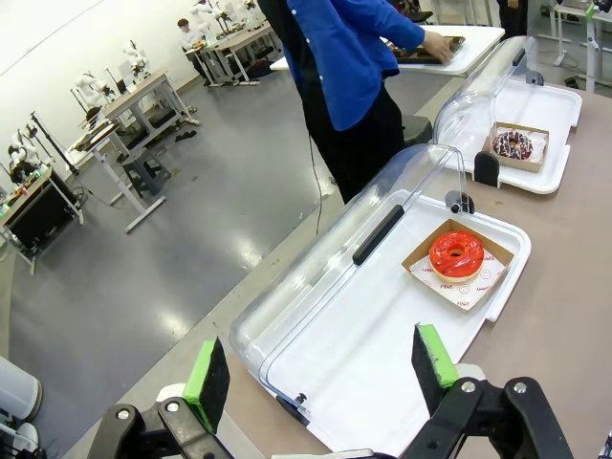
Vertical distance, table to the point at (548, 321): 0 in
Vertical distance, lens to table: 19 in
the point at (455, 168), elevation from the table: 6 in
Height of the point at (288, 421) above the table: 0 in
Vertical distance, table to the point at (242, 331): 7 in
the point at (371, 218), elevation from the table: 8 in
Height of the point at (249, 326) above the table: 7 in
